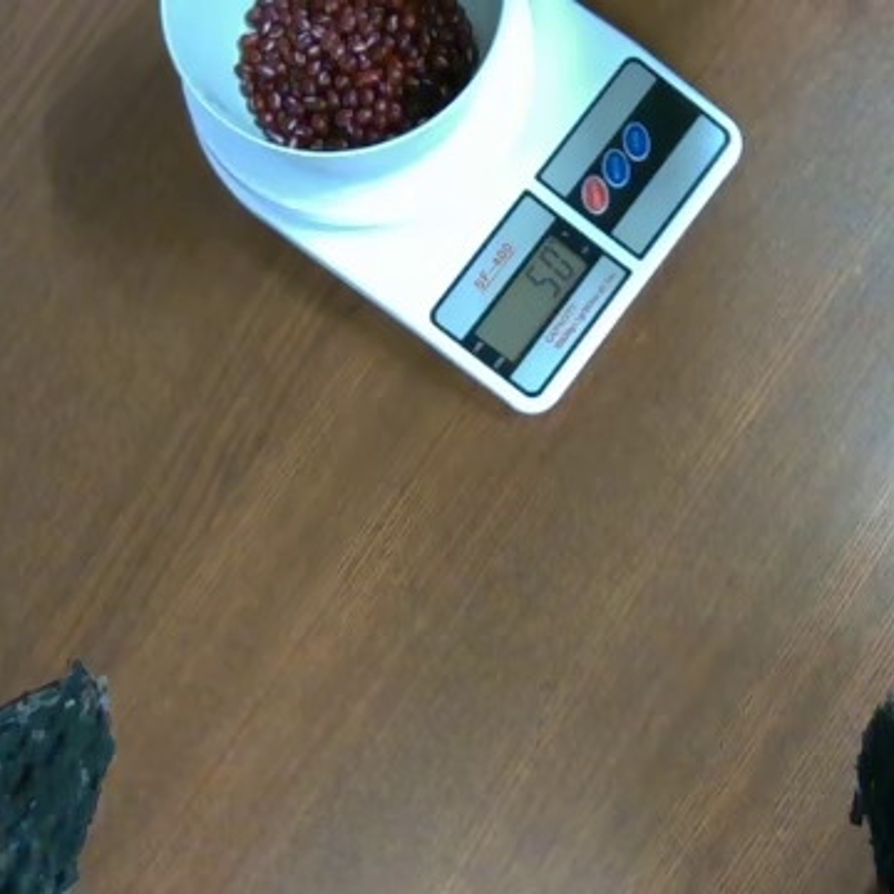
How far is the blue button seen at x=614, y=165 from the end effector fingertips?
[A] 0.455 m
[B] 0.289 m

B

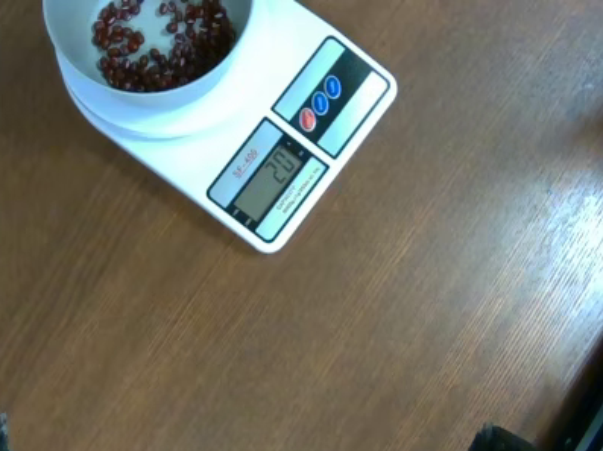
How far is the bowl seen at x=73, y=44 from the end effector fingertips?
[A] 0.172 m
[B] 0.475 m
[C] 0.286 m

C

